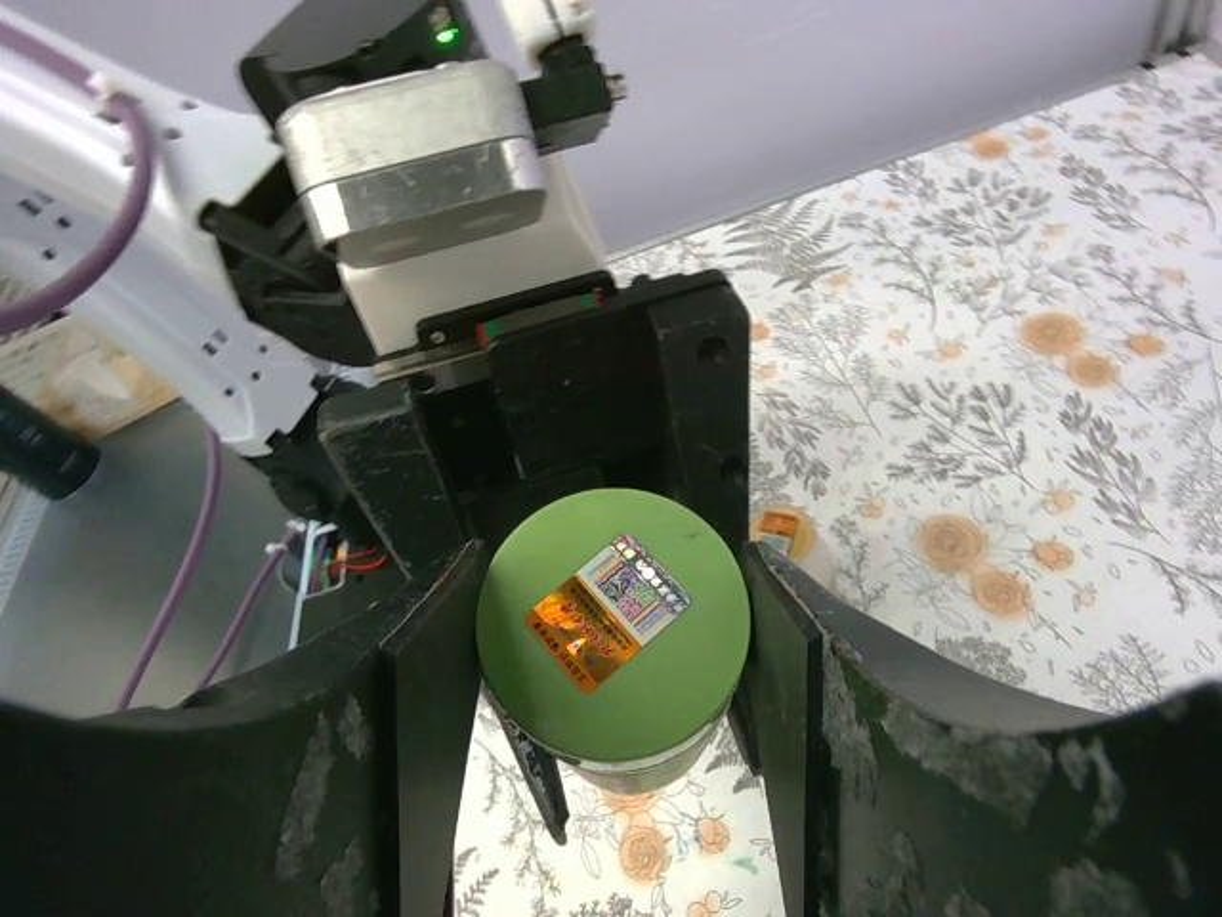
**Question:** Confirm or deny: the lid is wider than 6 cm.
**Answer:** No

**Question:** longest dimension the orange label near (569, 621)
**Answer:** 1.7 cm.

**Question:** Let's figure out how wide the orange label near (569, 621) is.
**Answer:** 1.2 cm wide.

